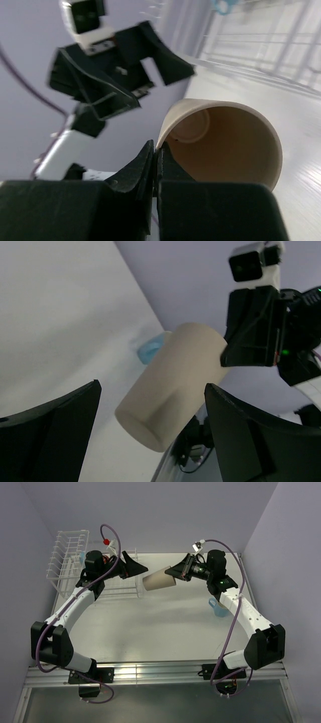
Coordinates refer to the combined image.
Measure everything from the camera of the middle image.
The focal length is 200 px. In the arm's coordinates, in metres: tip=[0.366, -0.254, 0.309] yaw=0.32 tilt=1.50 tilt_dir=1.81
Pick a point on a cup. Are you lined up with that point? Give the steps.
Cup: pixel (170, 384)
Where the gripper would land if it went straight down: (17, 438)
Offset right in the picture ≈ 0.040 m
Offset up in the picture ≈ 0.022 m
Picture right, in the arm's axes = (cos(yaw), sin(yaw)) = (cos(0.32), sin(0.32)) = (0.949, 0.315)
Picture up, in the arm's axes = (-sin(yaw), cos(yaw)) = (-0.315, 0.949)
Move = offset right · picture right + offset up · picture up = 0.040 · (0.949, 0.315) + 0.022 · (-0.315, 0.949) = (0.031, 0.033) m
Goal = tip + move = (0.366, -0.254) + (0.031, 0.033) = (0.397, -0.221) m
Length of the move = √(0.031² + 0.033²) = 0.045 m
Lined up (within 0.02 m)? 0.045 ≥ 0.02, so no
